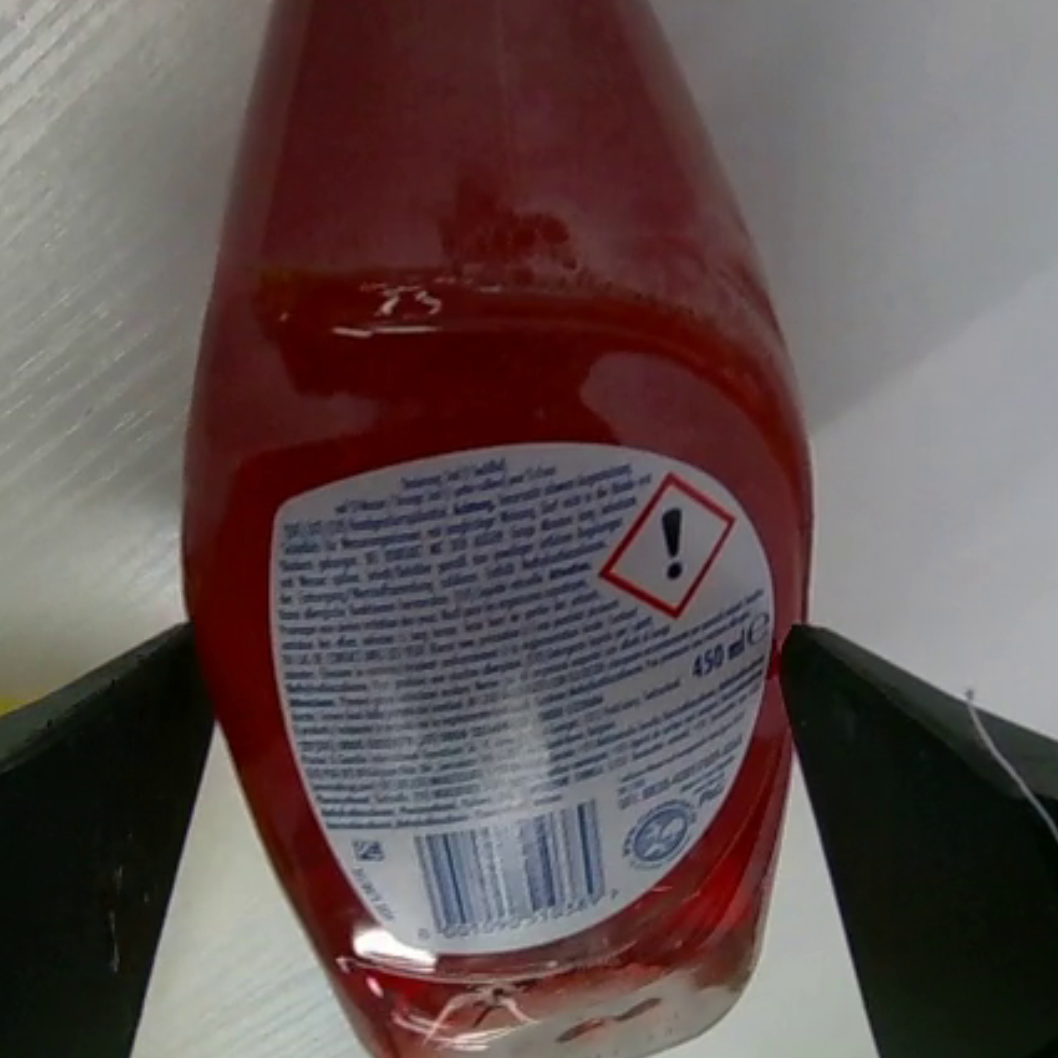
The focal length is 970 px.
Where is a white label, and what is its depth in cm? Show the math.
Pixel: (521, 631)
Edges: (292, 736), (768, 653)
Size in pixels = √((768 - 292)² + (736 - 653)²) = 483 px
Physical size ≈ 6.5 cm
Depth = focal length · physical size / size in pixels = 970 · 6.5 / 483 = 13.1 cm
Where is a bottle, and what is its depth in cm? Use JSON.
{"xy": [499, 538], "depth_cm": 11.2}
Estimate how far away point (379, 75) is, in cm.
10.6
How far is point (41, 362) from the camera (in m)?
0.140
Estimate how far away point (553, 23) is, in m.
0.109
